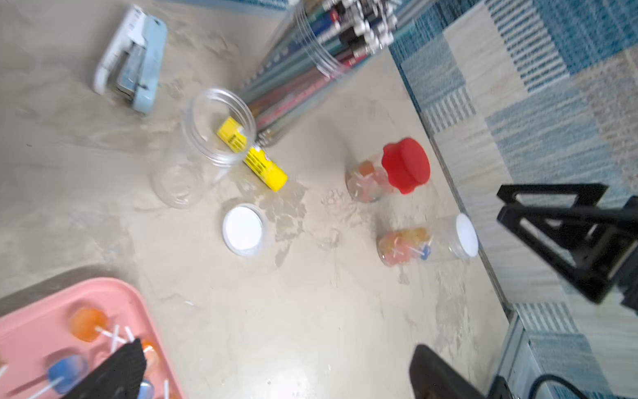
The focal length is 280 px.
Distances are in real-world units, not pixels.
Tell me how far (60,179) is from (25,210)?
0.107ft

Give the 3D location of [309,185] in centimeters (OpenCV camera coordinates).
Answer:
(-1.7, -1.8, 39.2)

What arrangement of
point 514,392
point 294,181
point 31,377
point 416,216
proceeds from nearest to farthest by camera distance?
point 31,377, point 294,181, point 416,216, point 514,392

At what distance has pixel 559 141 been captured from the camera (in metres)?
0.61

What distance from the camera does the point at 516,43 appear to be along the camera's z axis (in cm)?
61.9

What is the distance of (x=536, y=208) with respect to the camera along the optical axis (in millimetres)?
252

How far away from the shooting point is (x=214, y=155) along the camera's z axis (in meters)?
0.18

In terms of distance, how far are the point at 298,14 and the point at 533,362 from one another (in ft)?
2.77

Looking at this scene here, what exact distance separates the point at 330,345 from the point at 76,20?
1.398ft

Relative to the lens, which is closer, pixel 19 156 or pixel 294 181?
pixel 19 156

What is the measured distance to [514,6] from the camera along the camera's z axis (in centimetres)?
60.9

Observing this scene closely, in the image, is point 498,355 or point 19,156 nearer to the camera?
point 19,156

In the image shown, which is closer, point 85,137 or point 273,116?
point 85,137

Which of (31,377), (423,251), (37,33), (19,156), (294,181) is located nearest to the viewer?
(31,377)

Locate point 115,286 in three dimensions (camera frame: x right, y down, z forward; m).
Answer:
(-0.163, 0.065, 0.198)

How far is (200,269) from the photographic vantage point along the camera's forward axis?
25.6 cm

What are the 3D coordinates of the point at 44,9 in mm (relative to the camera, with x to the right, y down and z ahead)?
(-257, -167, 223)

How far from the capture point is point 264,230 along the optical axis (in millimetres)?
318

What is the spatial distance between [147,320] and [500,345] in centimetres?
68.6

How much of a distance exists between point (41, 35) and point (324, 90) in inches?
10.41

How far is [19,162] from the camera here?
182 mm

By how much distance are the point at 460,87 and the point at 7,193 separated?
795 mm

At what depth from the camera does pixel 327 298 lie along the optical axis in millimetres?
355
